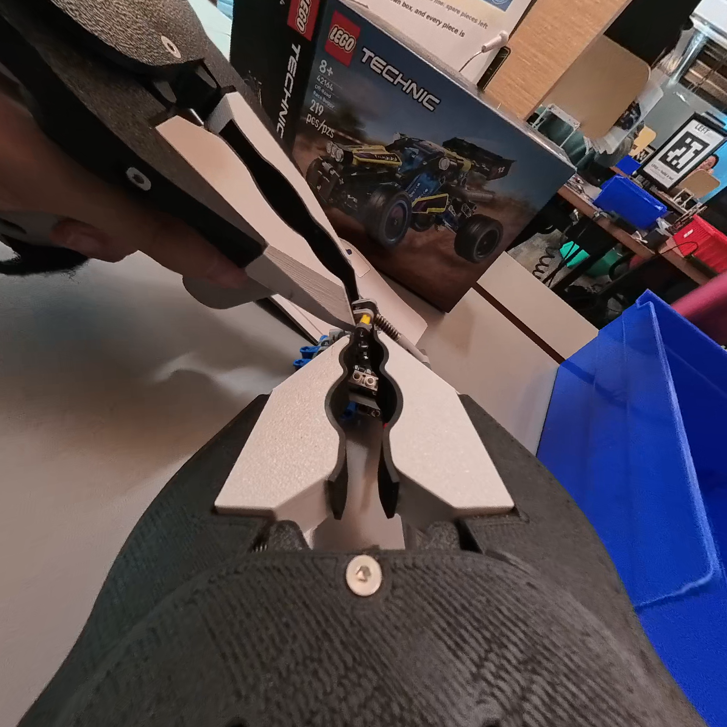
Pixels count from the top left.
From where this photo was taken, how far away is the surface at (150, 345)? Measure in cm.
16.4 cm

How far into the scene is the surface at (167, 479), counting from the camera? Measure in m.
0.133 m

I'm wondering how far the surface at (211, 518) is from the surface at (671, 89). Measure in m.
6.641 m

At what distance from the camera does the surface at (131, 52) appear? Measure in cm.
7.9 cm

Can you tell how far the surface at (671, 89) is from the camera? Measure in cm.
395.3 cm

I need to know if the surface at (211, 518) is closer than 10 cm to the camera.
yes

